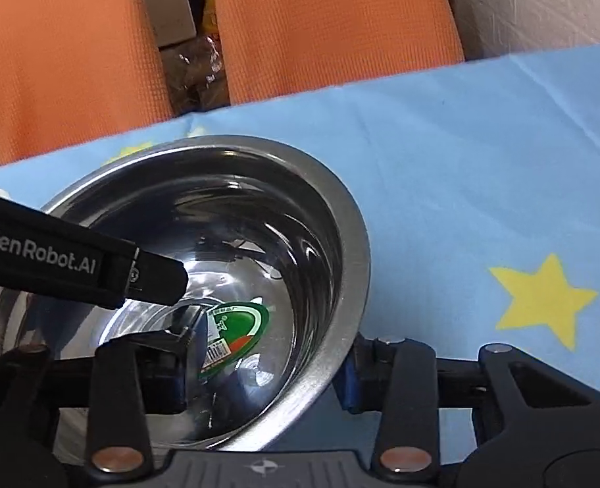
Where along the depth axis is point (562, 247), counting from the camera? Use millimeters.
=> 207 mm
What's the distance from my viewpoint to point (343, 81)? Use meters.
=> 0.748 m
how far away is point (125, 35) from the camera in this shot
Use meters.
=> 0.663 m
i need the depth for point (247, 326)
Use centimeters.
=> 16.0 cm
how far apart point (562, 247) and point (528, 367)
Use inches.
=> 5.8 in
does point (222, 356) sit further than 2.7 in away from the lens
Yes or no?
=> yes
